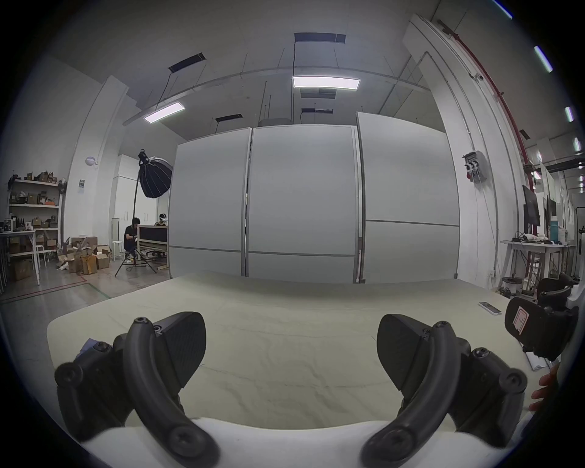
The spot at pixel (x=328, y=107) nearer to the lens than the spot at pixel (x=436, y=264)? (yes/no)
=> no
Tell me the distance from the camera to the spot at pixel (x=343, y=291). Reply in plain English.
=> I'd say 0.90 m.
ok so the spot at pixel (x=242, y=277) and the spot at pixel (x=254, y=267), which one is further away from the camera in this shot
Reply in plain English.
=> The more distant is the spot at pixel (x=254, y=267).
In this picture, how far from the camera is the spot at pixel (x=172, y=225)? Reply in plain English.
=> It's roughly 1.62 m from the lens.
